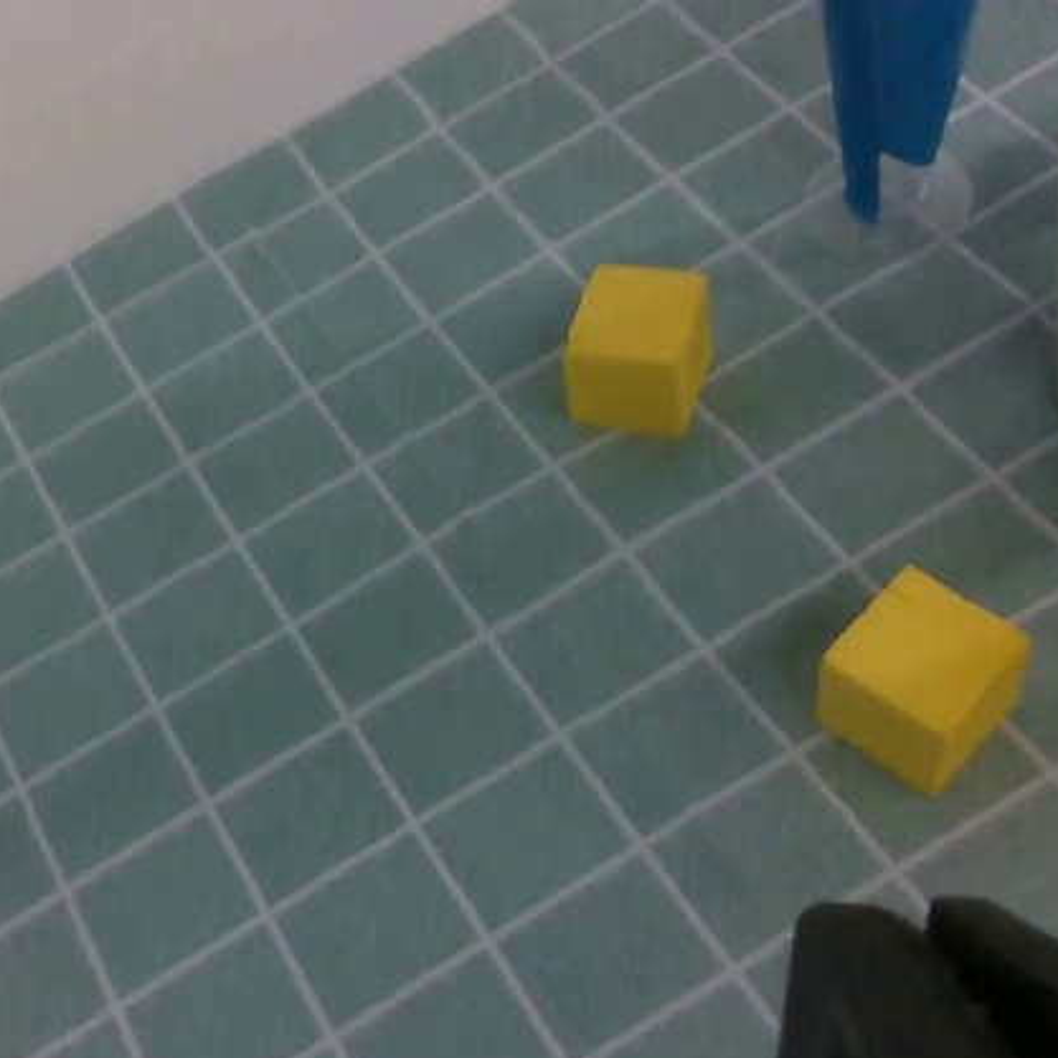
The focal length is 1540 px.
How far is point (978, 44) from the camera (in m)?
0.551
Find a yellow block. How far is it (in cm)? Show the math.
Position in the image: (919, 678)
Endpoints: (871, 756), (970, 602)
Apparent span = sqrt((970 - 871)^2 + (756 - 602)^2) = 183 px
True span: about 4.7 cm
Distance from the camera = focal length * true span / apparent span = 1540 * 4.7 / 183 = 39.6 cm
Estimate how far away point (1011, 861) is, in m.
0.393
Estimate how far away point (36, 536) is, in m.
0.539
